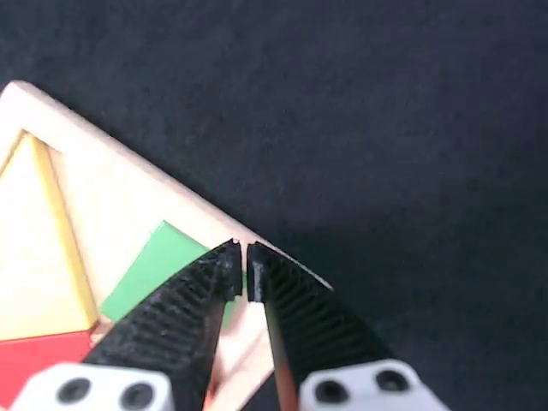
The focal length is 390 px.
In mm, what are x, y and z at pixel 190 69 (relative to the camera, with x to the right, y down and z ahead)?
(-25, -41, 124)

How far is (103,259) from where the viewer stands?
0.14 metres

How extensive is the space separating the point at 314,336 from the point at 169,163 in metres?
0.07

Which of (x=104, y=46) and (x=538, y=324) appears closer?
(x=104, y=46)

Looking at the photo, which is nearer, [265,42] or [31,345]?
[265,42]

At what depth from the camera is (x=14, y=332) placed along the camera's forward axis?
0.469ft

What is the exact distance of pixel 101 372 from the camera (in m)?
0.08

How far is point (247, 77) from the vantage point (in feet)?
0.41

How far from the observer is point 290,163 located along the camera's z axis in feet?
0.43

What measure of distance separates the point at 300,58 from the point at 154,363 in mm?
95

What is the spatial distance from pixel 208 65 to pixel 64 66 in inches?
1.80

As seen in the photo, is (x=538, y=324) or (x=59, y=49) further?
(x=538, y=324)

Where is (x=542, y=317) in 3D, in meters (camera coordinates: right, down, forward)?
(0.101, 0.044, 0.143)

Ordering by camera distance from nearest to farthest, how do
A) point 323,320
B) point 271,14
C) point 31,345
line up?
point 323,320
point 271,14
point 31,345

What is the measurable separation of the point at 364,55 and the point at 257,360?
11.3 centimetres

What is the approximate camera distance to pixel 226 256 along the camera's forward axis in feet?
0.39

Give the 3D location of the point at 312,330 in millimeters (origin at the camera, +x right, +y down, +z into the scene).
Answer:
(10, 31, 91)

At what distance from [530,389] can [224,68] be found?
6.58 inches

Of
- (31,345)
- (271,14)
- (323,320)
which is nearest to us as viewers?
(323,320)

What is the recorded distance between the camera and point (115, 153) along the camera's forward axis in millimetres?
128

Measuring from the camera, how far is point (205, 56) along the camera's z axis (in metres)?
0.12

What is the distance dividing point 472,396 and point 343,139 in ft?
0.37

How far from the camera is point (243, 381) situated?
0.479ft
